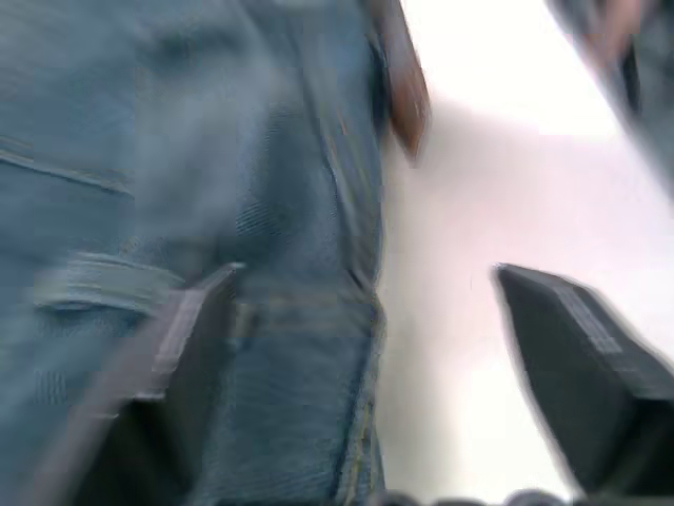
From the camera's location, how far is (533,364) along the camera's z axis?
0.280 ft

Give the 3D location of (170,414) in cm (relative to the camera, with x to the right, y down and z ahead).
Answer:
(-2.5, 2.4, 6.2)

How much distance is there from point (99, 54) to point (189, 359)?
18.2 cm

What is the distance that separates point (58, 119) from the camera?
6.41 inches

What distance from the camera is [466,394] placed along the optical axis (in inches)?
4.88

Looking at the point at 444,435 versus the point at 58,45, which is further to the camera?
the point at 58,45

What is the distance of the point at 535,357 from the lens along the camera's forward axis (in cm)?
8.4

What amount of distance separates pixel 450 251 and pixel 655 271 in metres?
0.080

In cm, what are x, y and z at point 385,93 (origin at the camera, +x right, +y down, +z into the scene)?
(2.2, -7.1, 18.7)

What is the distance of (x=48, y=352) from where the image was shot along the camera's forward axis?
0.097 metres

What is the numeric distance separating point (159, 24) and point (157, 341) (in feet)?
0.606

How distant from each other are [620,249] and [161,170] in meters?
0.177

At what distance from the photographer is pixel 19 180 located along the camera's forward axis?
142mm

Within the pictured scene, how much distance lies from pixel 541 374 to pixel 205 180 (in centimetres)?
11.3

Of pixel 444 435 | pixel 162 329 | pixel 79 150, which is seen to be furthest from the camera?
pixel 79 150

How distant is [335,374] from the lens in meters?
0.102

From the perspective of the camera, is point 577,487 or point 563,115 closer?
point 577,487

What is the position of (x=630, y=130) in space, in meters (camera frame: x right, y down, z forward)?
(0.148, -0.061, 0.207)

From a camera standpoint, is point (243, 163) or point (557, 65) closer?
point (243, 163)

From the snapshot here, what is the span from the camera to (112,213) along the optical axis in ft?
0.452

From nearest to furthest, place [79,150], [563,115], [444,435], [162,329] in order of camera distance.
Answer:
[162,329]
[444,435]
[79,150]
[563,115]

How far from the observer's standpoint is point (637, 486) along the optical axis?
0.200 feet

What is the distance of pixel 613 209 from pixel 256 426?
6.60 inches
